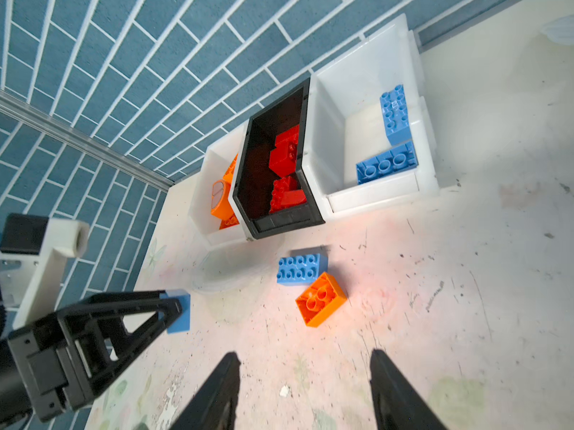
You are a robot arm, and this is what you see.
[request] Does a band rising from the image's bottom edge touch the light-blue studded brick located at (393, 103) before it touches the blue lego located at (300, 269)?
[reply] no
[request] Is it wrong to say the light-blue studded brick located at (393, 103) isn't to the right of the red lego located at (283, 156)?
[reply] yes
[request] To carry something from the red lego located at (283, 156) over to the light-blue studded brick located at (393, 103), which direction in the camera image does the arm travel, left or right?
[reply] right
